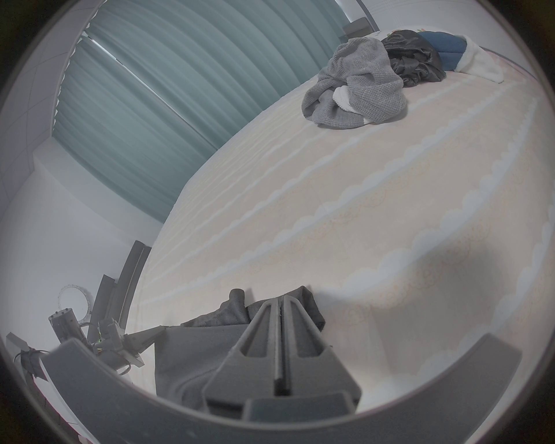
Identify the one closer to the camera: the spot at pixel x=247, y=95 or the spot at pixel x=192, y=225. spot at pixel x=192, y=225
The spot at pixel x=280, y=207 or the spot at pixel x=178, y=277, which one's closer? spot at pixel x=280, y=207
How far is the spot at pixel x=295, y=189 from me, looking through this camera? I need it in inches. 7.7
The spot at pixel x=295, y=189 and the spot at pixel x=280, y=207: distance? I need it in inches. 1.2
State how much farther from the camera the spot at pixel x=267, y=191 is than the spot at pixel x=334, y=212. I need it in inches. 3.8
